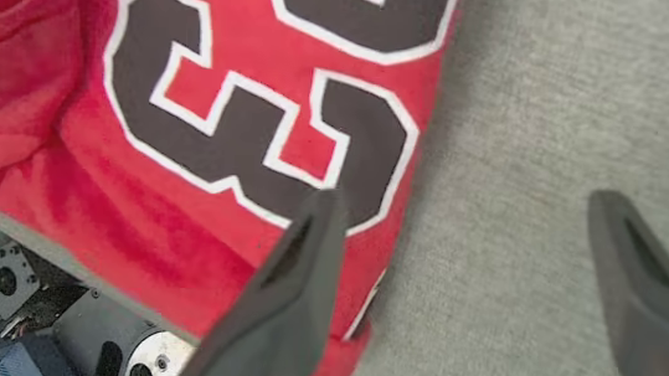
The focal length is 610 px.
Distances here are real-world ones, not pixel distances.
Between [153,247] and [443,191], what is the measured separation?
84 millimetres

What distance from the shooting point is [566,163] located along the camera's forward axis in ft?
0.48

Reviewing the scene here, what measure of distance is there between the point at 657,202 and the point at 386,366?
0.10 metres

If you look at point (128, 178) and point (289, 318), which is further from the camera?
point (128, 178)

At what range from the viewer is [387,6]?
0.12 metres

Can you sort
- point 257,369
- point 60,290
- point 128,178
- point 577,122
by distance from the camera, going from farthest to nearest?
point 60,290, point 128,178, point 577,122, point 257,369

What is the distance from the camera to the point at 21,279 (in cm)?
56.0

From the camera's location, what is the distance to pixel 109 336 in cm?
55.4

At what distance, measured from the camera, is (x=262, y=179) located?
0.504ft

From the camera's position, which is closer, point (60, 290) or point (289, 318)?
point (289, 318)

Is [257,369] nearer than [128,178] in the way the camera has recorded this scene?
Yes

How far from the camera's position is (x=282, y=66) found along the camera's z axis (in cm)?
14.4

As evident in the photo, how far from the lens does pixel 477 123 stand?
0.16 metres

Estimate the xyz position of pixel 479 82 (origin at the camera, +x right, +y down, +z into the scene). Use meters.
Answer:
(0.038, -0.028, 0.155)

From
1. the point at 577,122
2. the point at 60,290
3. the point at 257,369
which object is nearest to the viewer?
the point at 257,369

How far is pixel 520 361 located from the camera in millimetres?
168

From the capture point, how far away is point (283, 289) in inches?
3.43

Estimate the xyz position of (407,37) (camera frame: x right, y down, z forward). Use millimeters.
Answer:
(15, -32, 128)

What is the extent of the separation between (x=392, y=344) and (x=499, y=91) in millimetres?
87

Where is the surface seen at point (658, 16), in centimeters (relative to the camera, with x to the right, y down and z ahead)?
(7.5, -4.0, 13.0)

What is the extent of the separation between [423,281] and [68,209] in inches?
4.20

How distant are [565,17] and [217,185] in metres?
0.10

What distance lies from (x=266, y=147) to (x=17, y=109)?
0.256ft
